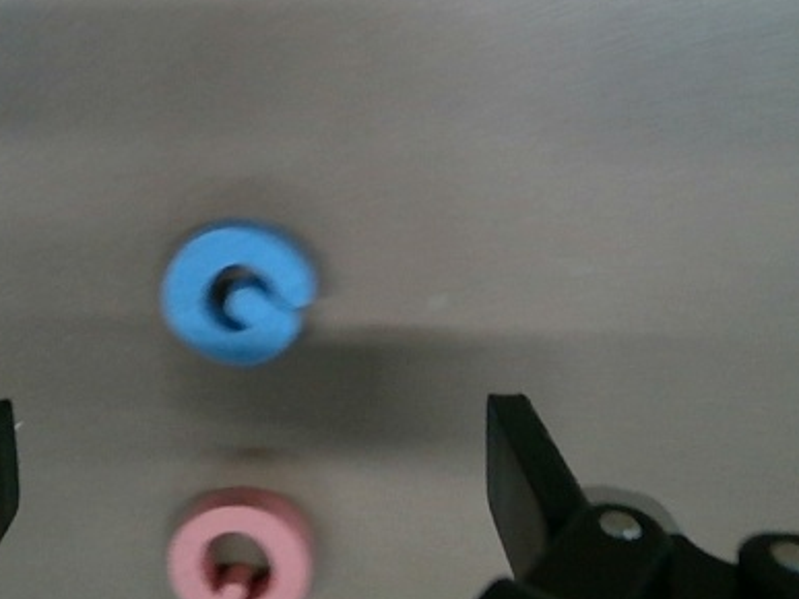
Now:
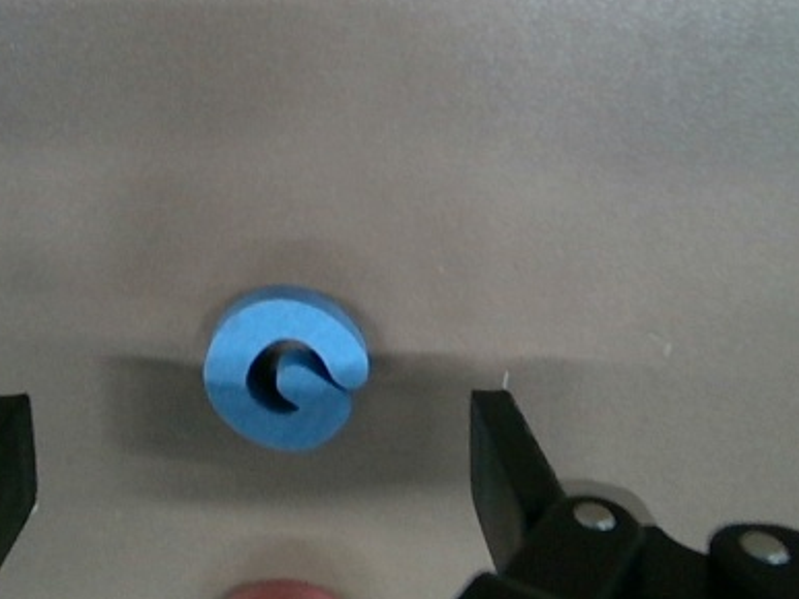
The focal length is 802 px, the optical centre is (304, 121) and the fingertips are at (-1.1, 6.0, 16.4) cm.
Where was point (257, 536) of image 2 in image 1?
[216, 447]
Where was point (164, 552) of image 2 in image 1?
[131, 465]
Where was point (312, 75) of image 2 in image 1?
[293, 68]
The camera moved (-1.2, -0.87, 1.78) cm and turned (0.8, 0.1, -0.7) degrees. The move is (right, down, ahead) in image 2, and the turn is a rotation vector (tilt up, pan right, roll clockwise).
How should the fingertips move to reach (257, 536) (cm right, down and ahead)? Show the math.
Match in image 1: (216, 447)
Lens distortion: small
Without the rotation = (216, 447) rotated by (-0.8, -0.1, 0.7) degrees = (210, 459)
Shift in y = 459 - 536 = -77 px
Pixels from centre = 459 - 121 = 338 px
Depth = (focal length * move down - pixels from centre * move ahead) / shift = (802 * (-0.87) - 338 * 1.78) / (-77) = (-697.74 - 601.64) / (-77) = -1299.38 / (-77) = 16.9 cm
Right of the camera = (x - centre x) * depth / focal length = (257 - 304) * 16.9 / 802 = -1.0 cm
Down from the camera = (y - centre y) * depth / focal length = (536 - 121) * 16.9 / 802 = 8.7 cm
From the fingertips = (right, down, depth) - fingertips = (-1.0, 8.7, 16.9) - (-1.1, 6.0, 16.4) = (0.1, 2.7, 0.5) cm
If I closed now, would that point be between the fingertips? no
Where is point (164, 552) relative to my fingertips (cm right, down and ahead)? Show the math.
Match in image 1: (131, 465)
Lens distortion: small
Without the rotation = (131, 465) rotated by (-0.8, -0.1, 0.7) degrees = (124, 476)
Shift in y = 476 - 552 = -76 px
Pixels from centre = 476 - 121 = 355 px
Depth = (focal length * move down - pixels from centre * move ahead) / shift = (802 * (-0.87) - 355 * 1.78) / (-76) = (-697.74 - 631.9) / (-76) = -1329.64 / (-76) = 17.5 cm
Right of the camera = (x - centre x) * depth / focal length = (164 - 304) * 17.5 / 802 = -3.1 cm
Down from the camera = (y - centre y) * depth / focal length = (552 - 121) * 17.5 / 802 = 9.4 cm
From the fingertips = (right, down, depth) - fingertips = (-3.1, 9.4, 17.5) - (-1.1, 6.0, 16.4) = (-2.0, 3.4, 1.1) cm
If I closed now, would that point be between the fingertips? no
